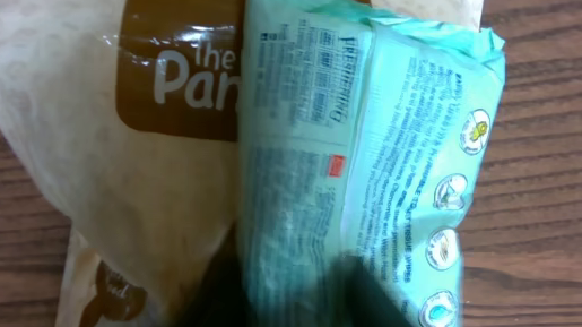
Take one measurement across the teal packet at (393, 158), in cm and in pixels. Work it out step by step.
True size ≈ 6.0 cm
Edge pixels: (240, 146), (480, 165)
Size in pixels = sqrt((480 - 240)^2 + (165 - 146)^2) = 241 px
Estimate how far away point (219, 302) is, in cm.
6.9
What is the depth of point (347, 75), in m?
0.08
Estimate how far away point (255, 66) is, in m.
0.08
